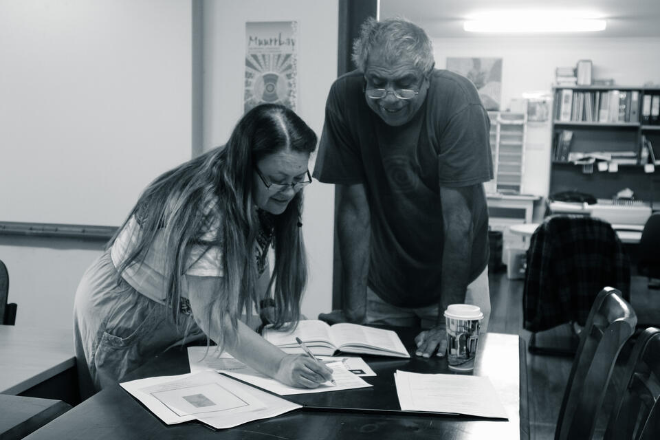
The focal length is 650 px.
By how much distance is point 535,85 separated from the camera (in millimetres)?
7371

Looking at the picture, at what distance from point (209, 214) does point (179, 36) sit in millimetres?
1719

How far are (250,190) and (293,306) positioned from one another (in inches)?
14.7

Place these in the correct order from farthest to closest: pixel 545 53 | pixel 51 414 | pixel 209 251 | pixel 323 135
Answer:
pixel 545 53, pixel 323 135, pixel 209 251, pixel 51 414

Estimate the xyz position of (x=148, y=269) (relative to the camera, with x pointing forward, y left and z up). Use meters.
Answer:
(1.49, 0.41, -0.11)

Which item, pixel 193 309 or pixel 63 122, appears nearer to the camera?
pixel 193 309

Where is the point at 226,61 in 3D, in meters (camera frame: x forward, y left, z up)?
(2.92, 0.46, 0.71)

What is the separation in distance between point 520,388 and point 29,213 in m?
2.60

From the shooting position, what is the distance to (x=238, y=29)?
2.89 m

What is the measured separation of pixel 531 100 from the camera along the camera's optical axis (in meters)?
7.34

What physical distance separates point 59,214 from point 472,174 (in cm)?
215

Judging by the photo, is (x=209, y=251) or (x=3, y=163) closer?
(x=209, y=251)

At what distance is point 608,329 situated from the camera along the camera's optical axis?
120cm

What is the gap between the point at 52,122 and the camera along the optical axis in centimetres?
306

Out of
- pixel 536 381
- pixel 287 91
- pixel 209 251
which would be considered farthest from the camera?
pixel 536 381

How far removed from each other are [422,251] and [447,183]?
273 millimetres

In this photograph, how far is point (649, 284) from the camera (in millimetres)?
5219

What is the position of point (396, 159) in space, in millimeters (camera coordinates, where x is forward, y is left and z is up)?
(1863, -190, 172)

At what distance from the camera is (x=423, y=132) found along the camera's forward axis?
6.06ft

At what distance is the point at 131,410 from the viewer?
3.79 feet

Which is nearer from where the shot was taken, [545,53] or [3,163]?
[3,163]

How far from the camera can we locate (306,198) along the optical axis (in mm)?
2873

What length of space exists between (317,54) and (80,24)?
1.12m
